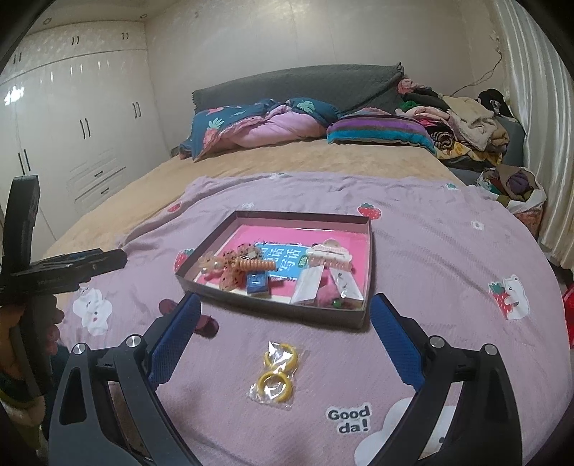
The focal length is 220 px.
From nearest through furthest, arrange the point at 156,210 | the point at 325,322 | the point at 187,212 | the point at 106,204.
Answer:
the point at 325,322
the point at 187,212
the point at 156,210
the point at 106,204

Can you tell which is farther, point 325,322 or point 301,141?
point 301,141

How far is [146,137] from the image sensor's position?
2.188m

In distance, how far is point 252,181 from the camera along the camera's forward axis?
72.3cm

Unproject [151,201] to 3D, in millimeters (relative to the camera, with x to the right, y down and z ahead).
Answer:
(-575, -147, 820)

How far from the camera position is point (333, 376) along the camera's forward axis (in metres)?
0.208

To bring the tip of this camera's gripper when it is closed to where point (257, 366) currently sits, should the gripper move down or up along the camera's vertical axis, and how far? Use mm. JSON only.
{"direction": "down", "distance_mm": 122}

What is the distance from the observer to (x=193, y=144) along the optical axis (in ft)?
4.386

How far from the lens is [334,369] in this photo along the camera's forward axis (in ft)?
0.705

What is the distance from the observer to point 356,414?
6.49 inches

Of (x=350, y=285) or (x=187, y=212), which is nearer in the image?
(x=350, y=285)

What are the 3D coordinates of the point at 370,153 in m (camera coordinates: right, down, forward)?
(0.394, -0.383, 0.918)

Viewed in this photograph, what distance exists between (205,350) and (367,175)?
69.0 centimetres

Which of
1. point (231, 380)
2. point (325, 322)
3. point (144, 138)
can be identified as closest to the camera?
point (231, 380)

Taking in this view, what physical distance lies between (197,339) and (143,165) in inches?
108.17

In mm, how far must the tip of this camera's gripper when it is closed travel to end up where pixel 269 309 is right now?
170

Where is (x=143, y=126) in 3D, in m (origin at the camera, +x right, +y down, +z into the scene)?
(-1.790, -1.383, 2.104)

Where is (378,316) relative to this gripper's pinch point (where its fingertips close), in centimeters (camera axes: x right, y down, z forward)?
(4.7, 0.6, -2.7)

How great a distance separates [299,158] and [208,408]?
3.155 feet

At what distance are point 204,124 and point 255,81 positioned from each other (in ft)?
3.191

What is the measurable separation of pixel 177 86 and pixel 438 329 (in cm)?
309.9

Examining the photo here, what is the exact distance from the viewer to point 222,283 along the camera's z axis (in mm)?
349

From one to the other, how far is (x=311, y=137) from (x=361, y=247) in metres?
1.141

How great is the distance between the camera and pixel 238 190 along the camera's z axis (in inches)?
26.93

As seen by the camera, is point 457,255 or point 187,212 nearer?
point 457,255

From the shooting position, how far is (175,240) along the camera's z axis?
0.483 m

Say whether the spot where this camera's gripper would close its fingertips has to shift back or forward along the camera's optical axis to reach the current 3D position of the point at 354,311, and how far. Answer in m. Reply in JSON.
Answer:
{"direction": "forward", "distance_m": 0.110}
